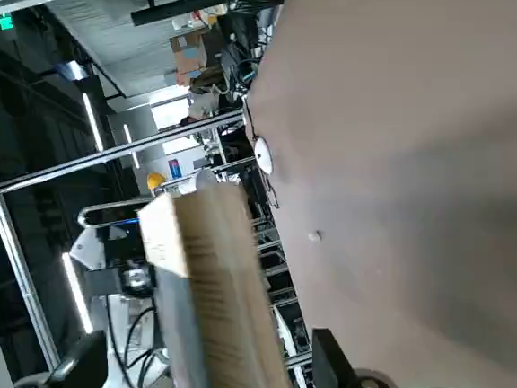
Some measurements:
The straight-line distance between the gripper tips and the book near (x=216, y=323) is 41 mm.
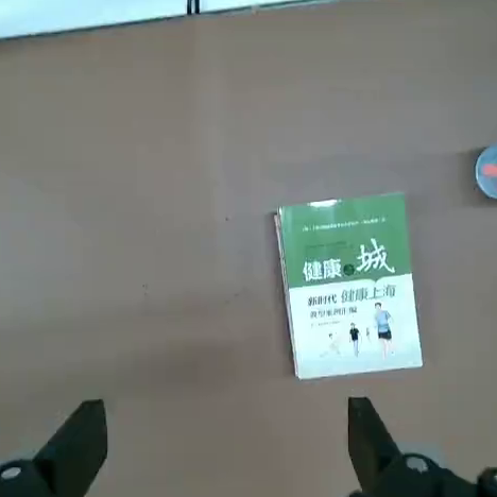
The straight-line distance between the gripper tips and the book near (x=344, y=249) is 433 mm.
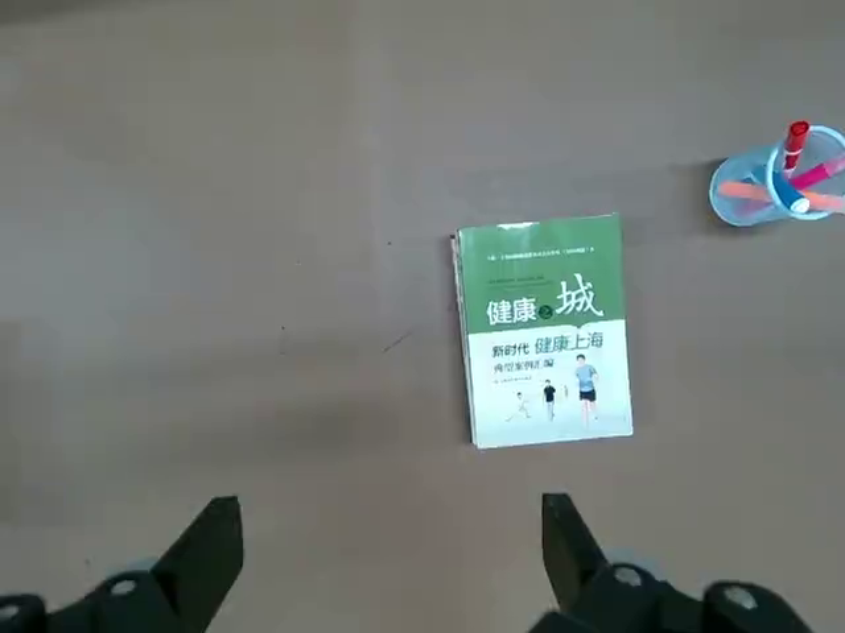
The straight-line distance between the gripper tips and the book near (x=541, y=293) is 420 mm.
